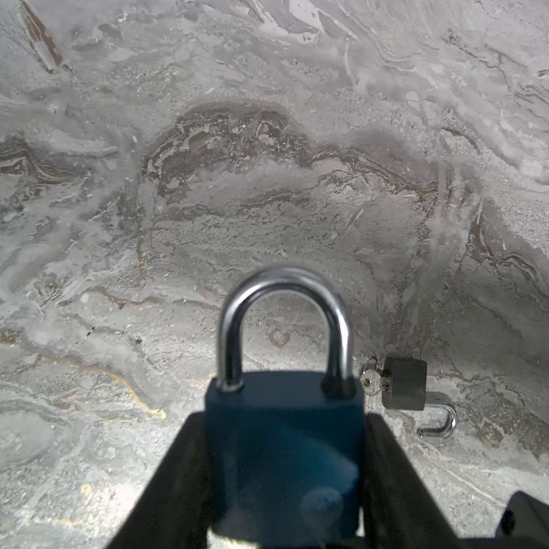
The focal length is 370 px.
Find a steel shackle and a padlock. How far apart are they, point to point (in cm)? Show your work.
Steel shackle: at (292, 279), depth ≈ 8.3 cm
Padlock: at (284, 420), depth ≈ 7.9 cm
Difference in the image plane ≈ 2.8 cm
Depth difference = 8.3 − 7.9 = 0.4 cm
Total distance = √(difference in the image plane² + depth difference²) = √(2.8² + 0.4²) = 2.8 cm
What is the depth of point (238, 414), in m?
0.079
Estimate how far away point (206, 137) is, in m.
0.257
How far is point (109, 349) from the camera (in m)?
0.225
